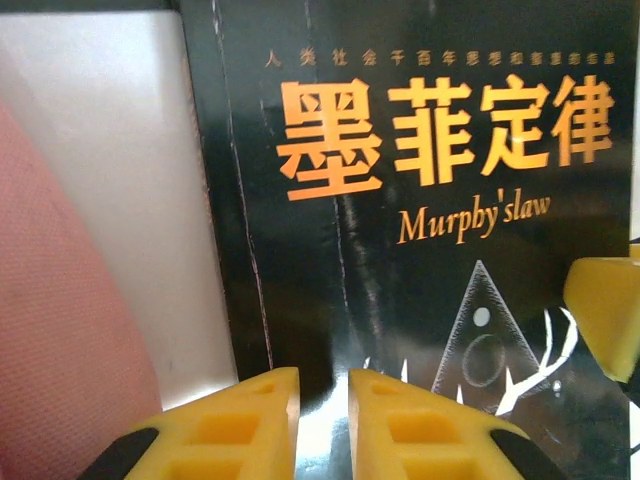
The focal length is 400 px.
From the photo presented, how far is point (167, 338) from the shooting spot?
9.1 centimetres

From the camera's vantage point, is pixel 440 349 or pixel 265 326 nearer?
pixel 265 326

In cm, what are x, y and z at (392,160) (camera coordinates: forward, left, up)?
(10.3, -1.9, 2.1)

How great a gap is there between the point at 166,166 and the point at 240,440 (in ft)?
0.19

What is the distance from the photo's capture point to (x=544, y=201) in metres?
0.13

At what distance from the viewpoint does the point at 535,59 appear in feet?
0.39

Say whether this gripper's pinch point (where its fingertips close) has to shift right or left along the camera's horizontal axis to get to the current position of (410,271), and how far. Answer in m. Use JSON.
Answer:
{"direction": "right", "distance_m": 0.024}

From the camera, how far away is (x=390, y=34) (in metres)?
0.10

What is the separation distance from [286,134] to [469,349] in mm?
84

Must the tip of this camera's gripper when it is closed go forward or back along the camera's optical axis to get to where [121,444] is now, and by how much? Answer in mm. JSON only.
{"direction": "back", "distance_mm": 34}

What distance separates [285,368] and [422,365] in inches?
1.80

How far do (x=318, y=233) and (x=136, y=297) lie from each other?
0.145 ft

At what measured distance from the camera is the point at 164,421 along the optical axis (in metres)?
0.07

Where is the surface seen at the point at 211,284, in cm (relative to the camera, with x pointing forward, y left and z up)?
(9.3, 2.5, -1.0)

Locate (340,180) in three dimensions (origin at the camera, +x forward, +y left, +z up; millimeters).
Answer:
(98, -6, 15)

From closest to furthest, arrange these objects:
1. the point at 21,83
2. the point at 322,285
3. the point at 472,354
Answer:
1. the point at 21,83
2. the point at 322,285
3. the point at 472,354

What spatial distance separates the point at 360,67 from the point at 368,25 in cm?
1.0

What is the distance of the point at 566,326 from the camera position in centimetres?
13.7

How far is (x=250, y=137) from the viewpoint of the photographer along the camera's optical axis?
89mm

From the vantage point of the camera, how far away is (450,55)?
4.19 inches

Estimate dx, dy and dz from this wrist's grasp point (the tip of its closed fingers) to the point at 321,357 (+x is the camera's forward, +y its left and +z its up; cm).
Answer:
(0.8, 0.1, 0.5)

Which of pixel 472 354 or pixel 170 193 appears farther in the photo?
pixel 472 354

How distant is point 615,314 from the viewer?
0.11 meters

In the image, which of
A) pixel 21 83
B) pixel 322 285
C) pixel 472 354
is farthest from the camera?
pixel 472 354

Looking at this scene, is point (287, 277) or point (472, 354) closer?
point (287, 277)

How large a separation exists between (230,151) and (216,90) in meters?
0.01

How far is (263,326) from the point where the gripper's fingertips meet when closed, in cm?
2.0
